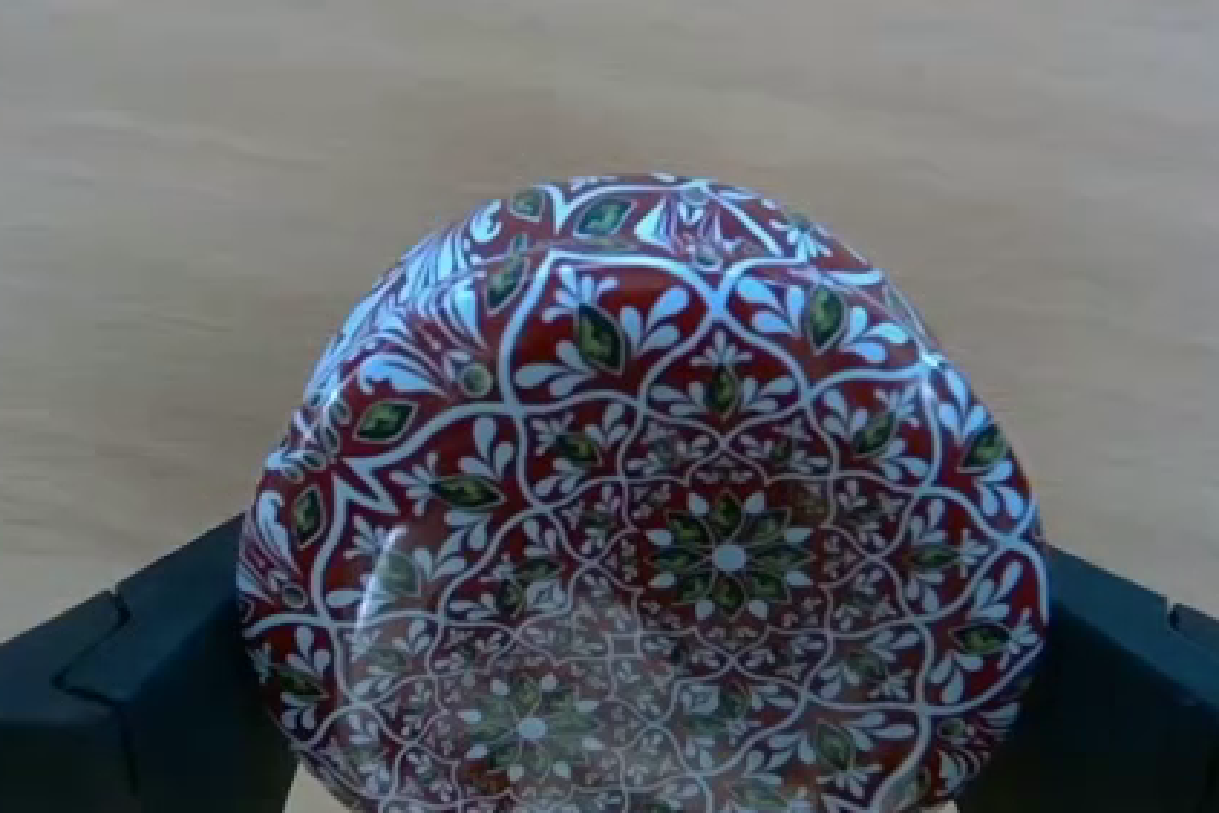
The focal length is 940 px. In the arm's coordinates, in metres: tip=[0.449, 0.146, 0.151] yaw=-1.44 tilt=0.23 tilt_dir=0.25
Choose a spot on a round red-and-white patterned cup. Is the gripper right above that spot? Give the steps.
Round red-and-white patterned cup: at (646, 523)
Spot straight below the gripper: (605, 520)
Gap right in the picture: about 0.002 m
Gap up in the picture: about 0.012 m
Picture right, in the arm's axes = (cos(yaw), sin(yaw)) = (cos(-1.44), sin(-1.44)) = (0.130, -0.991)
Picture up, in the arm's axes = (-sin(yaw), cos(yaw)) = (0.991, 0.130)
Move = gap right * picture right + gap up * picture up = 0.002 * (0.130, -0.991) + 0.012 * (0.991, 0.130) = (0.012, 0.000) m
Target = tip + move = (0.449, 0.146) + (0.012, 0.000) = (0.461, 0.146) m
Length of the move = sqrt(0.012^2 + 0.000^2) = 0.012 m
Lined up (within 0.02 m)? 0.012 < 0.02, so yes
